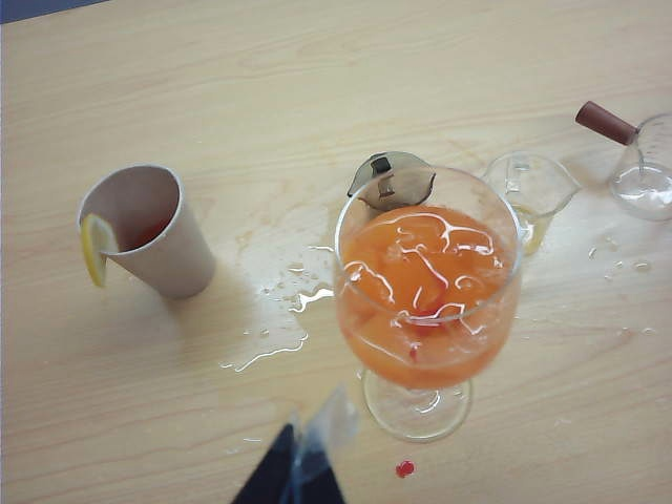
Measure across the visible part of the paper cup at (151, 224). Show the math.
Actual size: about 10.9 cm
Edge pixels: (105, 177), (207, 283)
Size in the image = sqrt((207 - 105)^2 + (283 - 177)^2) = 147 px
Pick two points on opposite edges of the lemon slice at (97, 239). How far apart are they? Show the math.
Actual size: about 3.9 cm
Edge pixels: (92, 214), (105, 273)
Size in the image = sqrt((105 - 92)^2 + (273 - 214)^2) = 60 px
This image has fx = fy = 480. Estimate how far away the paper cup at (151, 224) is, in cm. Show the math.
Depth = focal length * actual size / size in the image = 480 * 10.9 / 147 = 35.6 cm
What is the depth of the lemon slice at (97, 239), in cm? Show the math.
Depth = focal length * actual size / size in the image = 480 * 3.9 / 60 = 31.2 cm
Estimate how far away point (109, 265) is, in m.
0.420
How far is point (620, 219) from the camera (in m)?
0.387
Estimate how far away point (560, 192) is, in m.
0.406
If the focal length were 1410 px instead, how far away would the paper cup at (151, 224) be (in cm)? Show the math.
Depth = focal length * actual size / size in the image = 1410 * 10.9 / 147 = 104.6 cm
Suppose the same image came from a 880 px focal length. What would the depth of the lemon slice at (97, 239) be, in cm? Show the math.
Depth = focal length * actual size / size in the image = 880 * 3.9 / 60 = 57.2 cm
